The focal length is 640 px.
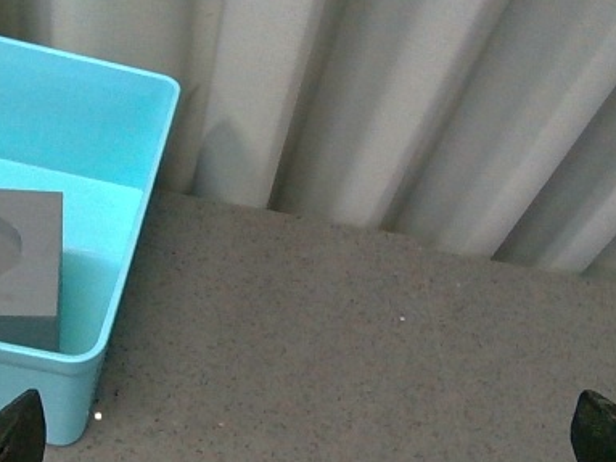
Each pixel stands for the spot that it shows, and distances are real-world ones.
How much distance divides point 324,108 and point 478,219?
0.558ft

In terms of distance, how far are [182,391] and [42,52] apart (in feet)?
0.803

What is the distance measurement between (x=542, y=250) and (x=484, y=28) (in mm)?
250

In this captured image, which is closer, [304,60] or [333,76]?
[304,60]

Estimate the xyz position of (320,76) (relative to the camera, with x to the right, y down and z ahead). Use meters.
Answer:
(0.008, -0.116, 0.492)

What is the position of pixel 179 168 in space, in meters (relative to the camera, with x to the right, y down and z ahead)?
(-0.112, -0.054, 0.551)

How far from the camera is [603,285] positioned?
1.920ft

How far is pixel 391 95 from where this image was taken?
18.86 inches

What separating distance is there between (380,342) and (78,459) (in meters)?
0.221

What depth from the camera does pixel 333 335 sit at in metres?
0.450

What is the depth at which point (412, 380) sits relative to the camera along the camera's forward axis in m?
0.441

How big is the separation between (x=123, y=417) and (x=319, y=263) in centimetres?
20.2

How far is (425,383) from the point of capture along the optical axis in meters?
0.443

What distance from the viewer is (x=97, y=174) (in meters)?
0.485

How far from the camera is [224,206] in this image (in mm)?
514

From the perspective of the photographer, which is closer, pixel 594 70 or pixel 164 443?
pixel 164 443

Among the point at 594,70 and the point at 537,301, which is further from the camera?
the point at 537,301

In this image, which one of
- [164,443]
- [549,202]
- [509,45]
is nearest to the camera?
[164,443]

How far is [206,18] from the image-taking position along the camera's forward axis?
470 mm

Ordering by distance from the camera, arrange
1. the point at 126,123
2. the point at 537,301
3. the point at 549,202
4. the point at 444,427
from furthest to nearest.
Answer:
the point at 549,202, the point at 537,301, the point at 126,123, the point at 444,427

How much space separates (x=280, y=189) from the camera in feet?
1.798

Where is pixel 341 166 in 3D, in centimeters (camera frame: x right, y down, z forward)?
(2.6, -5.2, 53.2)

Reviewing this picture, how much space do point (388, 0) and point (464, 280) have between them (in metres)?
0.226
